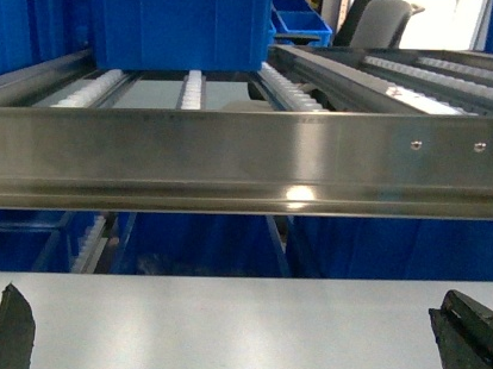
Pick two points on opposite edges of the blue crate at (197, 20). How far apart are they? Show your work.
True size ≈ 31.6 cm
Edges: (91, 19), (267, 21)
Apparent size = √((267 − 91)² + (21 − 19)²) = 176 px
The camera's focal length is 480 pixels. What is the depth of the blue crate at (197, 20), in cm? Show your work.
Depth = focal length × true size / apparent size = 480 × 31.6 / 176 = 86.2 cm
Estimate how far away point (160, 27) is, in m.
0.859
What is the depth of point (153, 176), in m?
0.447
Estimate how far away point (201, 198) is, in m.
0.455
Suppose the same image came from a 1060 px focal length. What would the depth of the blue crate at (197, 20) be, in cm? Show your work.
Depth = focal length × true size / apparent size = 1060 × 31.6 / 176 = 190.3 cm
